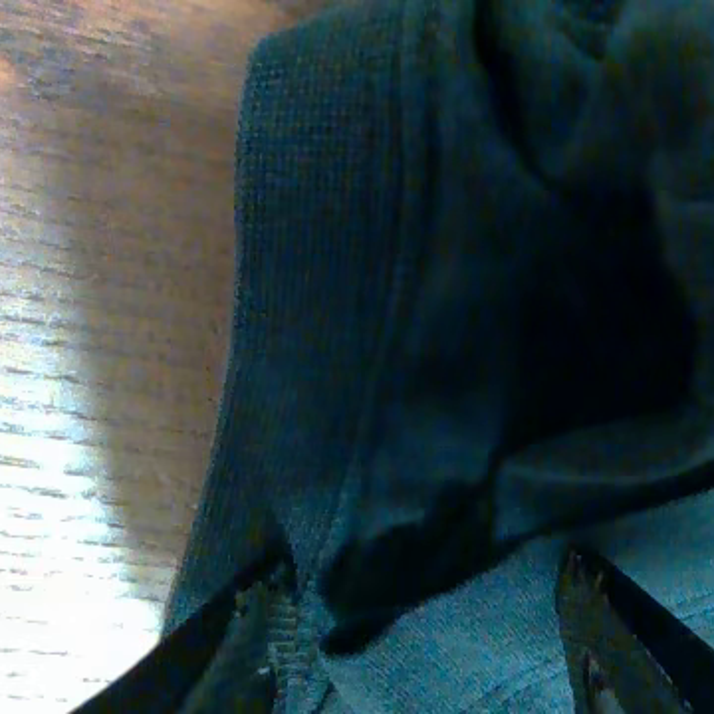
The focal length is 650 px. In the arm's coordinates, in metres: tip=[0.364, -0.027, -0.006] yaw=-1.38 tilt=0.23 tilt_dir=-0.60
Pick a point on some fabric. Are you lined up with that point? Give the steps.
Fabric: pixel (651, 229)
Spot straight below the gripper: (421, 581)
Gap right in the picture ≈ 0.028 m
Gap up in the picture ≈ 0.053 m
Picture right, in the arm's axes = (cos(yaw), sin(yaw)) = (cos(-1.38), sin(-1.38)) = (0.190, -0.982)
Picture up, in the arm's axes = (-sin(yaw), cos(yaw)) = (0.982, 0.190)
Move = gap right × picture right + gap up × picture up = 0.028 × (0.190, -0.982) + 0.053 × (0.982, 0.190) = (0.057, -0.017) m
Goal = tip + move = (0.364, -0.027) + (0.057, -0.017) = (0.421, -0.044) m
Length of the move = √(0.057² + (-0.017)²) = 0.059 m
Lined up (within 0.02 m)? 0.059 ≥ 0.02, so no
